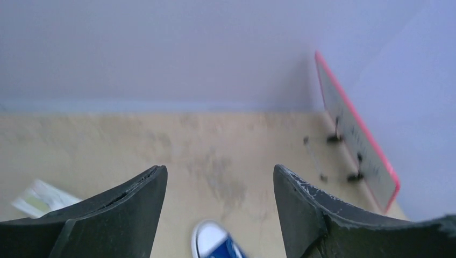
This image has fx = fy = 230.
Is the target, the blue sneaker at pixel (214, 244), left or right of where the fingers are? Left.
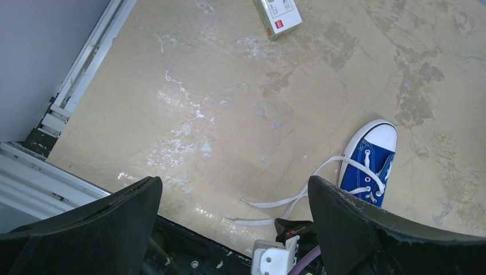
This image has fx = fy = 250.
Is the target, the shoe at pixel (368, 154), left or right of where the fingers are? Right.
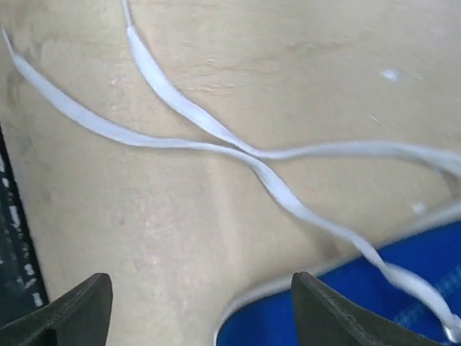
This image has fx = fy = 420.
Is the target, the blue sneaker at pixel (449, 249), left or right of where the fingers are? Right.
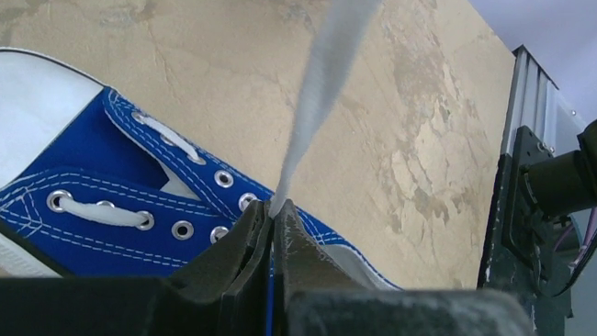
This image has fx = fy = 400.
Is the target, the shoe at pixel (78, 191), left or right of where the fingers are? Left.
